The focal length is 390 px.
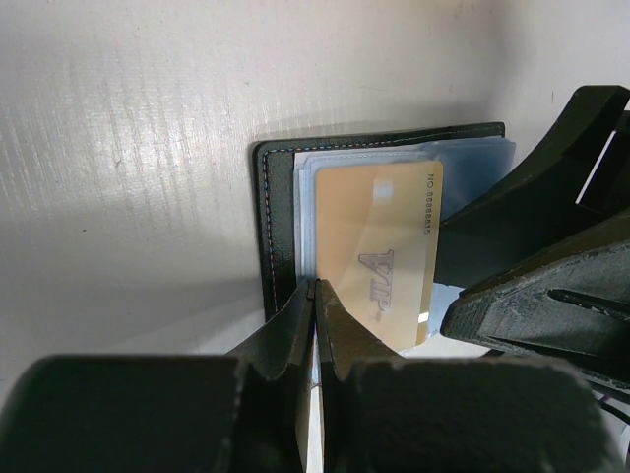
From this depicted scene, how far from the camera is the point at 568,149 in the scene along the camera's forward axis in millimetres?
156

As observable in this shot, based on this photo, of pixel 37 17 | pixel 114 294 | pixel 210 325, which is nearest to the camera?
pixel 37 17

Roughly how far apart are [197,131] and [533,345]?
0.413ft

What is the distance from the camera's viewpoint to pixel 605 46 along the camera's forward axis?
0.952ft

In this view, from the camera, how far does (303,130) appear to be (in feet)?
0.44

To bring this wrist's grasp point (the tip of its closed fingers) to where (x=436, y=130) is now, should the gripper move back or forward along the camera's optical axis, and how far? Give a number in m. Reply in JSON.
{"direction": "forward", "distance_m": 0.028}

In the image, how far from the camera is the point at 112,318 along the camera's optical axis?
107 millimetres

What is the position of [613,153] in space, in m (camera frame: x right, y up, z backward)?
(0.127, 0.038, -0.163)

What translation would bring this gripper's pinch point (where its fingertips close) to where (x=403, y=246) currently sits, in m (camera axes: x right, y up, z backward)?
(0.037, 0.015, -0.010)

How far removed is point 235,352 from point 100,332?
49mm

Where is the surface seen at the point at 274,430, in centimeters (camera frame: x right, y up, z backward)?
(-0.6, -2.6, -5.3)

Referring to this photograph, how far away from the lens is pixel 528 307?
121mm

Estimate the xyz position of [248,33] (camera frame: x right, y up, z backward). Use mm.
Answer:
(-21, 63, -115)

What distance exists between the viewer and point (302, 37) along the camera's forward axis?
0.417ft

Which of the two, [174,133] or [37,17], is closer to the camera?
[37,17]

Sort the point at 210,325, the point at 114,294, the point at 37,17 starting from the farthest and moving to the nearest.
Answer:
the point at 210,325, the point at 114,294, the point at 37,17

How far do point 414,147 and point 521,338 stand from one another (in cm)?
8.3

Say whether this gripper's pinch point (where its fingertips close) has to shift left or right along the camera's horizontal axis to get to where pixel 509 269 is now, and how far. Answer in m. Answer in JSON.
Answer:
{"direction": "right", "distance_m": 0.065}

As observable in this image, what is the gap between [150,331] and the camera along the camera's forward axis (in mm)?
115

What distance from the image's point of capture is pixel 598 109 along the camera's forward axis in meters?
0.16

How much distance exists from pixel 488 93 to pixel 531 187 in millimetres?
72

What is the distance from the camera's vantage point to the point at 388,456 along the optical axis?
2.8 cm

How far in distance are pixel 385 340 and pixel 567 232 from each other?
3.61 inches

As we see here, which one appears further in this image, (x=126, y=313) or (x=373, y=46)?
(x=373, y=46)

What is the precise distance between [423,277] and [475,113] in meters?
0.09

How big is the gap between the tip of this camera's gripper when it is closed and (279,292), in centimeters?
1.7

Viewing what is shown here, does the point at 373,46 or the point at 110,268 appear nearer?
the point at 110,268
